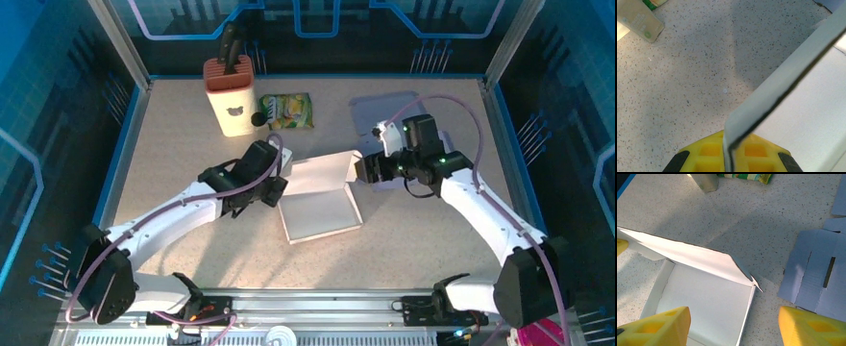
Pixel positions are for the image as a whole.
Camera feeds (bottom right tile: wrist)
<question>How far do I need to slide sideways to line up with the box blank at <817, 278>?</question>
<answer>13.0 cm right</answer>
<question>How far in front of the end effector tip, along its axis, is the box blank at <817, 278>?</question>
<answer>11.3 cm</answer>
